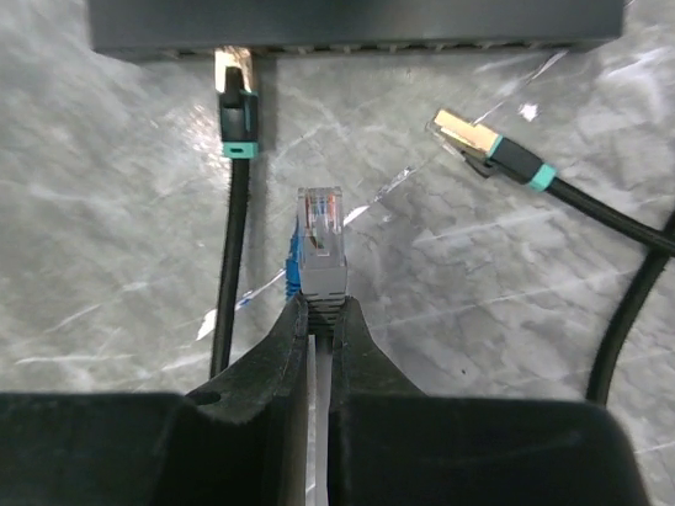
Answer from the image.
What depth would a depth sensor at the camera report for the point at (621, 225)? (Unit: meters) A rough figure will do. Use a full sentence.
The z-distance from the camera to the point at (621, 225) is 0.16 metres.
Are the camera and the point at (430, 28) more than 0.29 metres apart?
nope
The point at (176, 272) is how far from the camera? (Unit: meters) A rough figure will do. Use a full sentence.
The camera depth at the point at (176, 272) is 0.19 metres.
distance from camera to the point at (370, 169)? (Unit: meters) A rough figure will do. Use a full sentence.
By my estimate, the point at (370, 169) is 0.17 metres from the camera.
